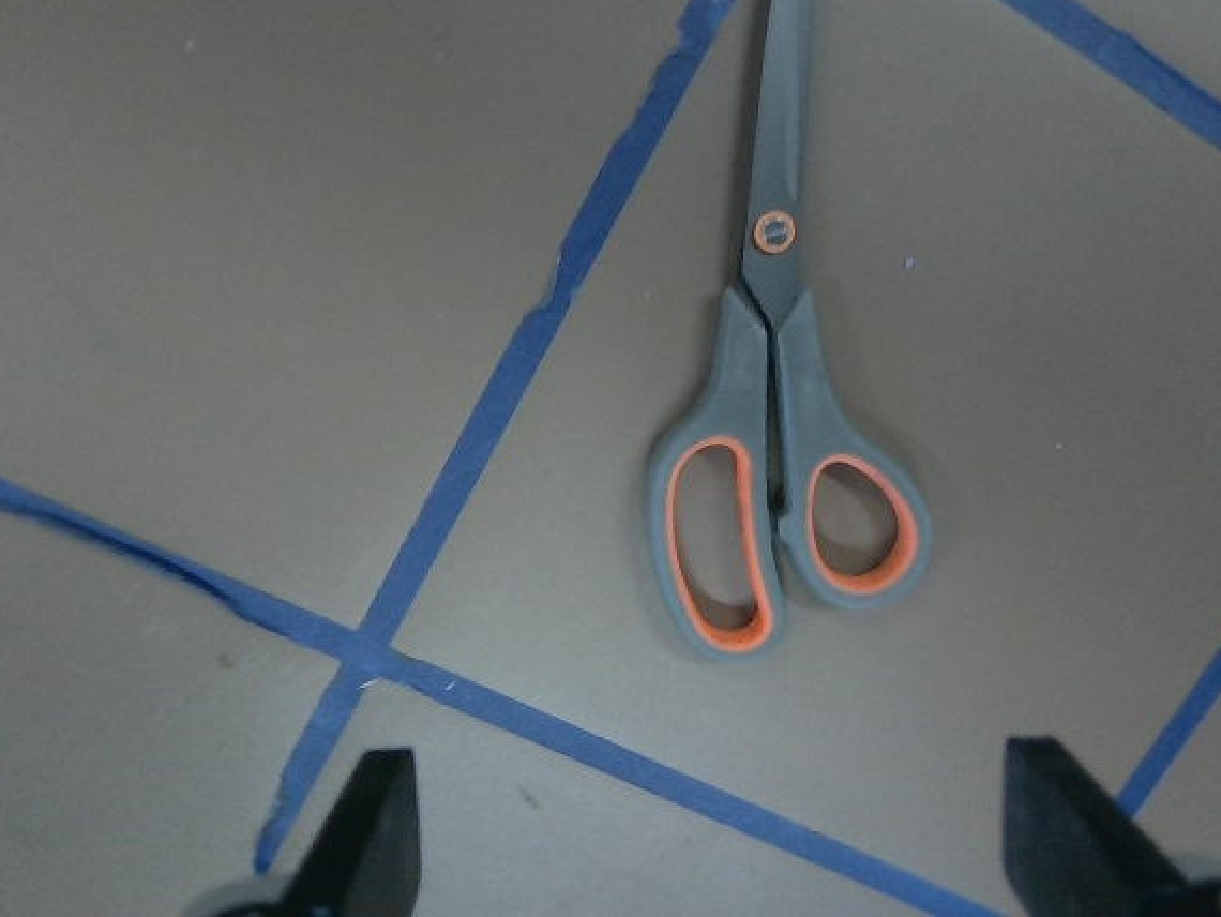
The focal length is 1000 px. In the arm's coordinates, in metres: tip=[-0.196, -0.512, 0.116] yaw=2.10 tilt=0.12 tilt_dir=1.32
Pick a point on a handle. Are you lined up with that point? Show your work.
Handle: at (727, 418)
Going straight down, the gripper lands at: (637, 529)
Offset right in the image ~ 0.024 m
Offset up in the image ~ 0.033 m
Image right, in the arm's axes = (cos(yaw), sin(yaw)) = (cos(2.10), sin(2.10)) = (-0.505, 0.863)
Image up, in the arm's axes = (-sin(yaw), cos(yaw)) = (-0.863, -0.505)
Move = offset right * image right + offset up * image up = 0.024 * (-0.505, 0.863) + 0.033 * (-0.863, -0.505) = (-0.041, 0.004) m
Goal = tip + move = (-0.196, -0.512) + (-0.041, 0.004) = (-0.237, -0.508) m
Length of the move = sqrt((-0.041)**2 + 0.004**2) = 0.041 m
Lined up (within 0.02 m)? 0.041 >= 0.02, so no
